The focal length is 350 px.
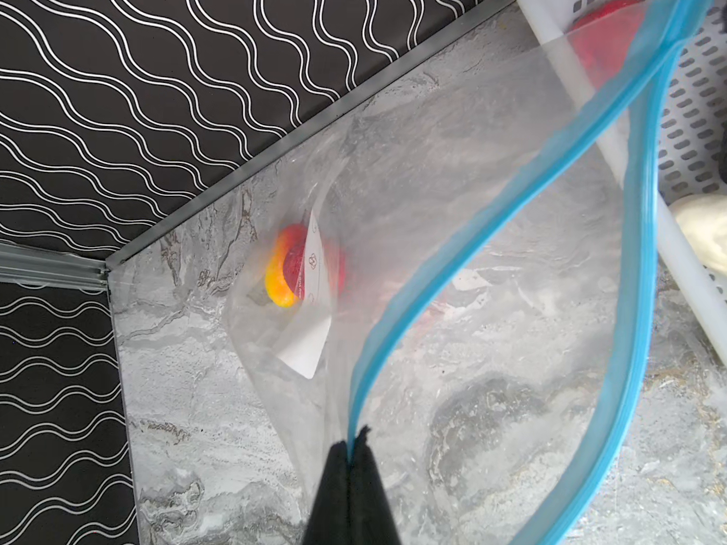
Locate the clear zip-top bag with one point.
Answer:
(458, 162)

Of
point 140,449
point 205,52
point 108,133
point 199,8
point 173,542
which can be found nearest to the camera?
point 199,8

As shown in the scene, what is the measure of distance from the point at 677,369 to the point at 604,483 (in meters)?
0.097

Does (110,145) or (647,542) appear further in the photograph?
(110,145)

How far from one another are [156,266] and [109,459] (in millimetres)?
261

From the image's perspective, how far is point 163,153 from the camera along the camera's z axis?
0.419m

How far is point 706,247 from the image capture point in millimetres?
235

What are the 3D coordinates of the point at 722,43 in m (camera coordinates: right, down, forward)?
(0.282, -0.168, 0.278)

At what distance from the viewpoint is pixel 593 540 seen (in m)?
0.271

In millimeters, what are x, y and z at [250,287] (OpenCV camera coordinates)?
(-135, 16, 416)

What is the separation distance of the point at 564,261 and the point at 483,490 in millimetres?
193

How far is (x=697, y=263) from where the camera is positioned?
188mm

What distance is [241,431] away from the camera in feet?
1.290

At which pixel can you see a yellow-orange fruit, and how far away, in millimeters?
[278,276], 381 millimeters

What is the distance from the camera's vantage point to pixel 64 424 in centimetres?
45.3

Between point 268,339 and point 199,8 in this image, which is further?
point 268,339

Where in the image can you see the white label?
(310,325)

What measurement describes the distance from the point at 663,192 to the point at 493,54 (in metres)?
0.193

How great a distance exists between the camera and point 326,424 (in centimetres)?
35.7

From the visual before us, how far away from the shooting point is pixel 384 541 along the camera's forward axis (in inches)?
2.57
